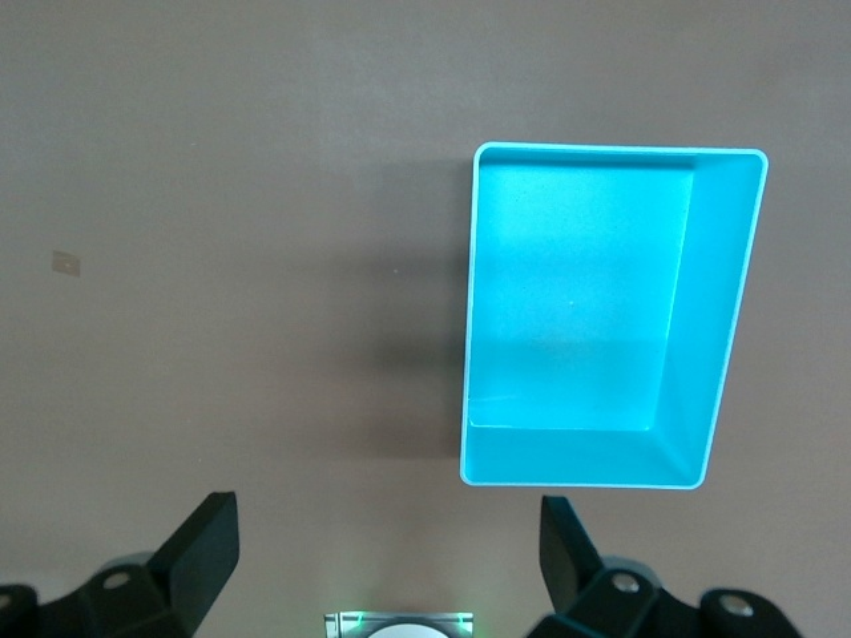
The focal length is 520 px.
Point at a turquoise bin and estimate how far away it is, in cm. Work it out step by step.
Position in the image: (609, 251)
Edge pixels: (468, 310), (735, 322)
Apparent size = sqrt((735 - 468)^2 + (322 - 310)^2) = 267 px
Real size ≈ 25.4 cm
Distance from the camera = focal length * real size / apparent size = 520 * 25.4 / 267 = 49.5 cm
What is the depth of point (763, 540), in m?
0.642
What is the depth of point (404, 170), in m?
0.517
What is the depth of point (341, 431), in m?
0.603
